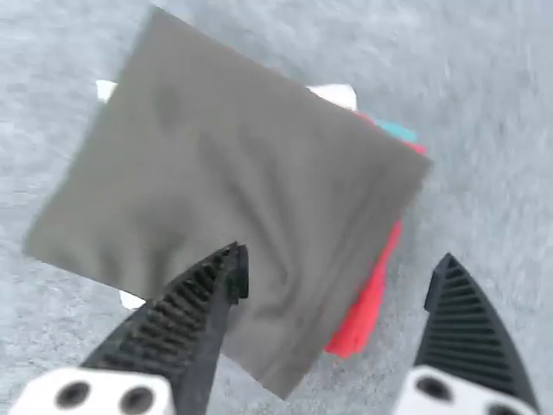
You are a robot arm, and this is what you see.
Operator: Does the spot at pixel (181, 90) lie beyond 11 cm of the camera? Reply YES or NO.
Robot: YES
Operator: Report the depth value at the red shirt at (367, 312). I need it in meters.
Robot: Roughly 0.225 m
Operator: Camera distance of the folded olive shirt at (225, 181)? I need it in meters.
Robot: Roughly 0.216 m
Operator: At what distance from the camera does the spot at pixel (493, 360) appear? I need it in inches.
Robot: Roughly 3.3 in
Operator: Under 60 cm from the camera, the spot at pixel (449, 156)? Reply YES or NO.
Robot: YES
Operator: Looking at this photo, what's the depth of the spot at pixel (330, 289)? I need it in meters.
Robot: Roughly 0.212 m
